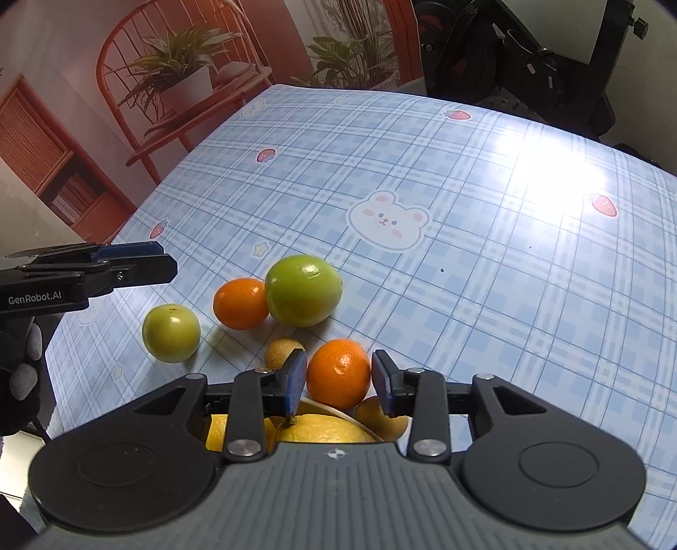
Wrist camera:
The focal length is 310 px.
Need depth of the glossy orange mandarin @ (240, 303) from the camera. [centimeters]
20.7 centimeters
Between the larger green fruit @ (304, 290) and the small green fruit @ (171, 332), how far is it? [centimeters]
10.6 centimeters
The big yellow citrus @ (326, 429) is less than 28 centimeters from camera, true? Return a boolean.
true
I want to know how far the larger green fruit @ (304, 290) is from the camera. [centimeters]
18.6 centimeters
